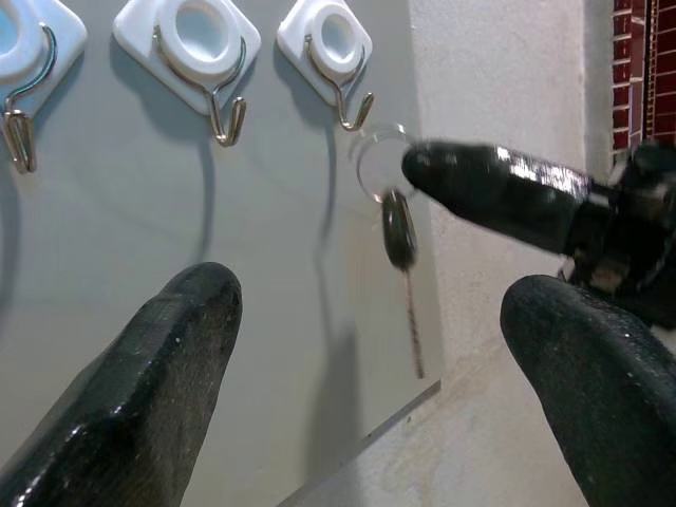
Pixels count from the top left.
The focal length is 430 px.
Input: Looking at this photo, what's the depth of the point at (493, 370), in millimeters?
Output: 337 millimetres
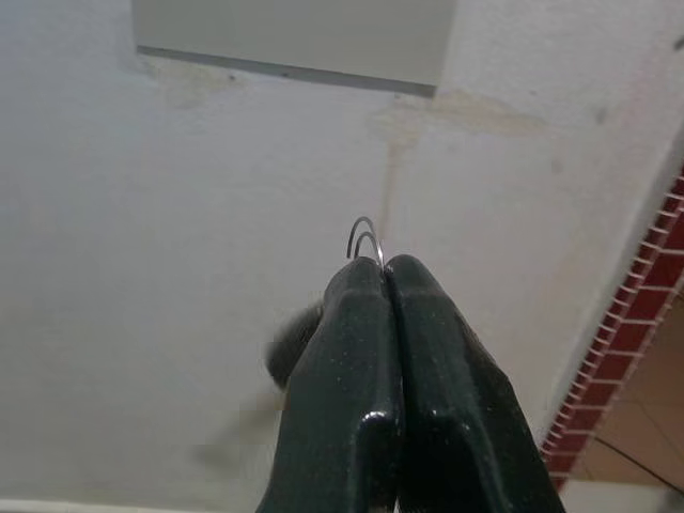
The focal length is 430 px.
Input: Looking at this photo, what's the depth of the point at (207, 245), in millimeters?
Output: 520 millimetres
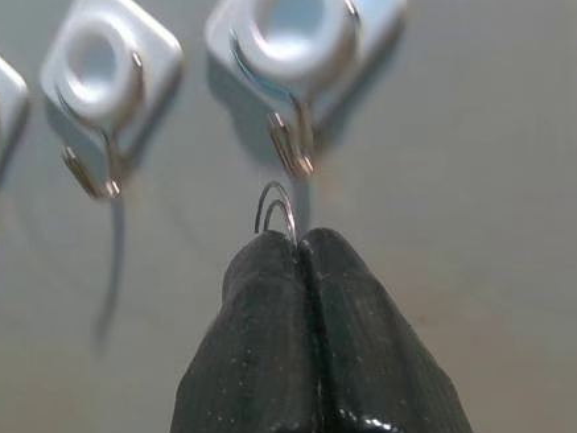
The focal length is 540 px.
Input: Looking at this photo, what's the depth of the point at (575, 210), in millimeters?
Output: 116 millimetres
